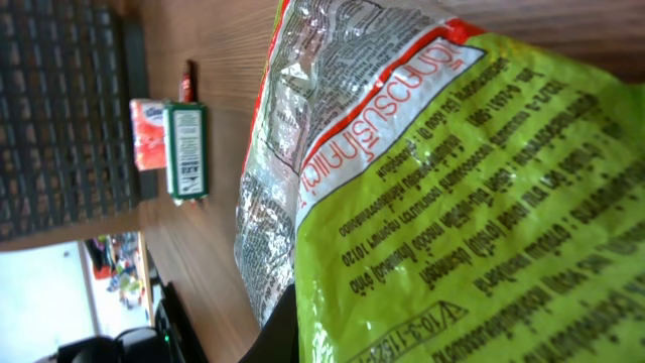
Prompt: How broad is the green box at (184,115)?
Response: 0.036 metres

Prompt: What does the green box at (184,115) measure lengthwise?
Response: 0.092 metres

